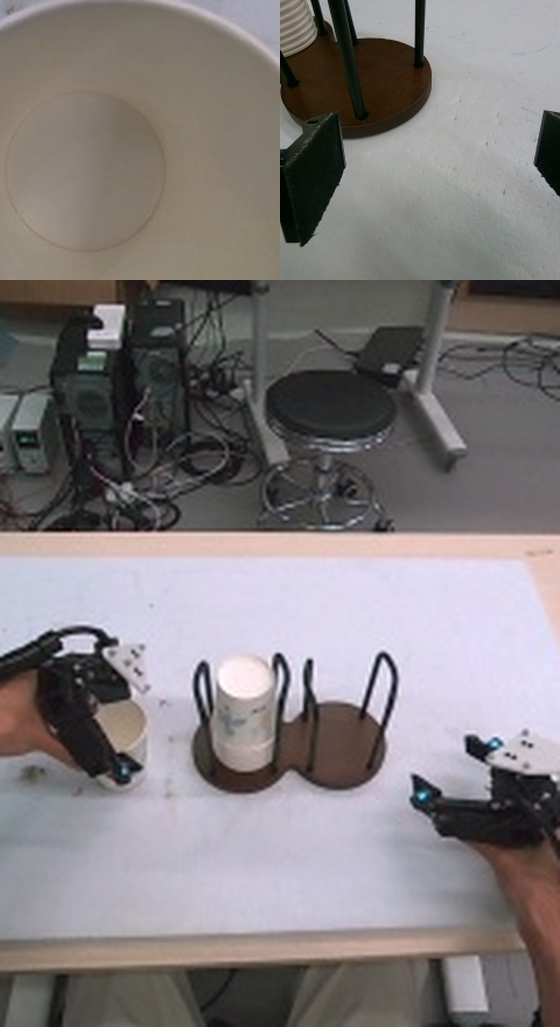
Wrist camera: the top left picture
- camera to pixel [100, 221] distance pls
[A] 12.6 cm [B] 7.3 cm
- A
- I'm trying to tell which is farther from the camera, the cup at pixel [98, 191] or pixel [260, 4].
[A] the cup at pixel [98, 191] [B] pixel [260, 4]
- B
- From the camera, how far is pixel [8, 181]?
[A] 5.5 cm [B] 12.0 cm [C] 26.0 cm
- B
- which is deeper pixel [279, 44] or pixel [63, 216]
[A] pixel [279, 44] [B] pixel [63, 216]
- A
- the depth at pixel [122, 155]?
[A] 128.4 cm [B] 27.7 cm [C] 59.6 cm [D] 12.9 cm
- D
